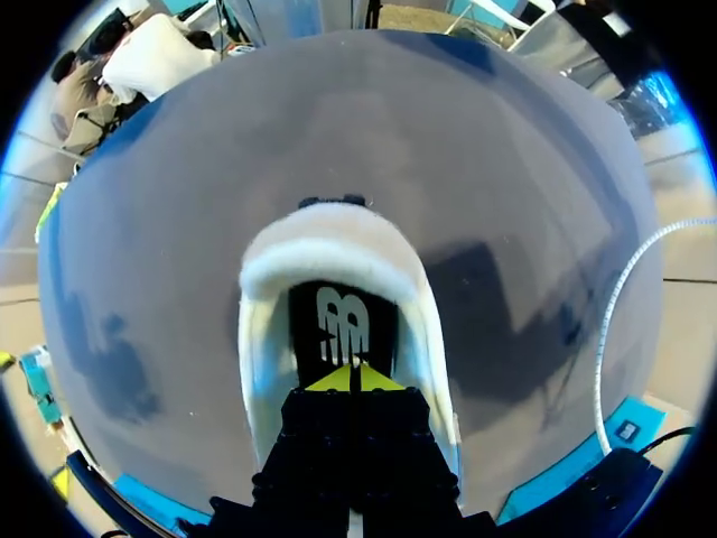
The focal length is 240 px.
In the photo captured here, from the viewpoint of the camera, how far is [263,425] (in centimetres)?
8.2

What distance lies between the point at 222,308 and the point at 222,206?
83 mm

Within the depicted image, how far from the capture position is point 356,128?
0.168 metres

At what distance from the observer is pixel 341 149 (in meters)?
0.168

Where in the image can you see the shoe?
[331, 252]

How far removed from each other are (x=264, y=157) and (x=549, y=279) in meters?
0.279

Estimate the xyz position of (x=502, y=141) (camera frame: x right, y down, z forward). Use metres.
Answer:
(0.140, -0.128, 0.169)

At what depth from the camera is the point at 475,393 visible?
0.561ft

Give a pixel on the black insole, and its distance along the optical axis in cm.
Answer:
(337, 325), 11.7 cm

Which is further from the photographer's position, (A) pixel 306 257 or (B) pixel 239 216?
(B) pixel 239 216

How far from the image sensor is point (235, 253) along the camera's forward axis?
16.8cm

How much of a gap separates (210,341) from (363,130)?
21.7 cm

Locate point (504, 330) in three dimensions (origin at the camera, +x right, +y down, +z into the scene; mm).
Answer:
(127, 48, 171)

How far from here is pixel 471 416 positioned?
0.563 feet

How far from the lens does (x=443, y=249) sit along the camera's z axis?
0.170 meters

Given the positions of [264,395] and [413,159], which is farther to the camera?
[413,159]

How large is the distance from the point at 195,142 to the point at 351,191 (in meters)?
0.168

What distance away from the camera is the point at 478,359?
17.1 centimetres
